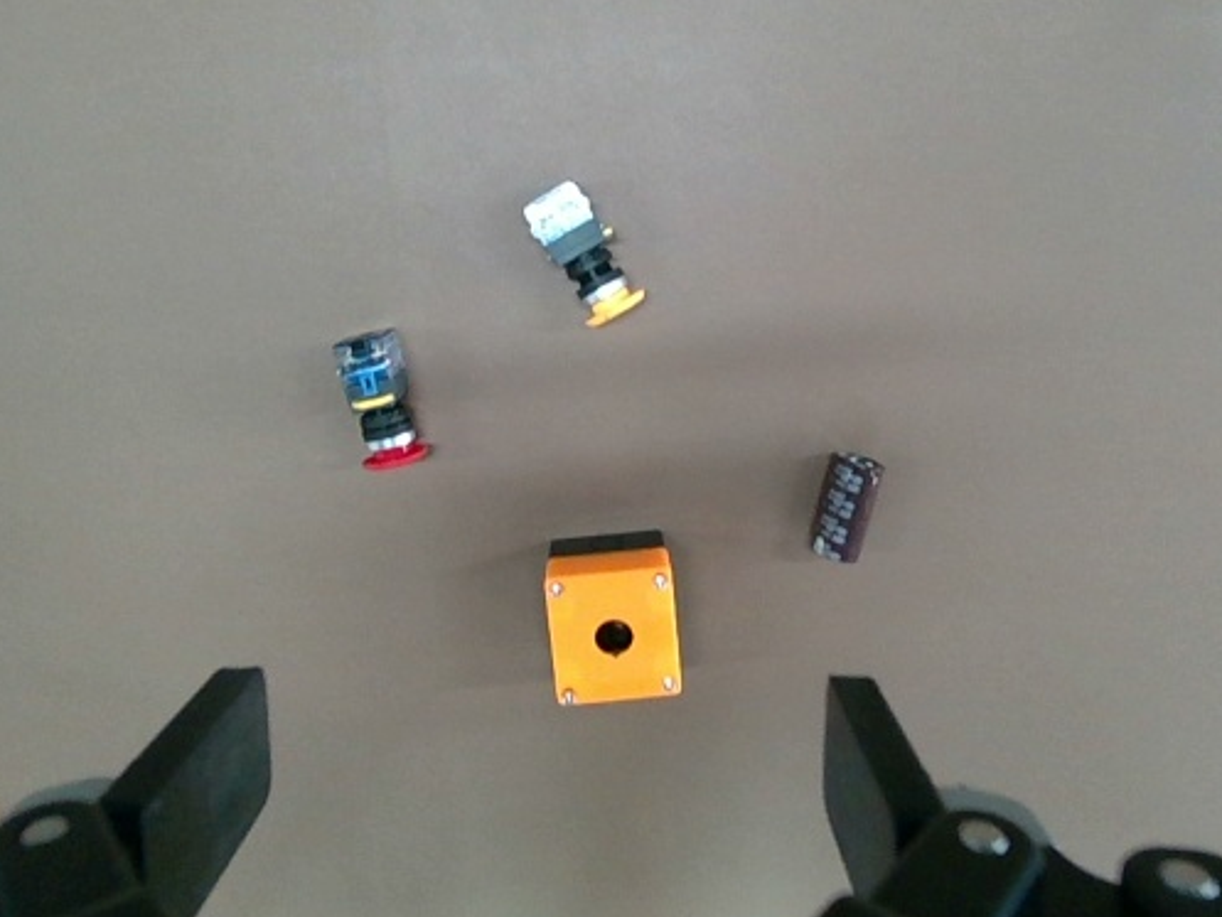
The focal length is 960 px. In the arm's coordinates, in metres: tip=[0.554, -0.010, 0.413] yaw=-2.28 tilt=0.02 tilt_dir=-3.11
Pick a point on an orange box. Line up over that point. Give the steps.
Orange box: at (608, 588)
Where the gripper would land: (582, 361)
Error right in the image ≈ 0.012 m
Error up in the image ≈ -0.121 m
Image right, in the arm's axes = (cos(yaw), sin(yaw)) = (cos(-2.28), sin(-2.28)) = (-0.651, -0.759)
Image up, in the arm's axes = (-sin(yaw), cos(yaw)) = (0.759, -0.651)
Move = error right · image right + error up · image up = 0.012 · (-0.651, -0.759) + (-0.121) · (0.759, -0.651) = (-0.100, 0.070) m
New position = tip + move = (0.554, -0.010) + (-0.100, 0.070) = (0.454, 0.060) m
Length of the move = √((-0.100)² + 0.070²) = 0.122 m
Lined up to begin with (within 0.02 m)? 0.122 ≥ 0.02, so no
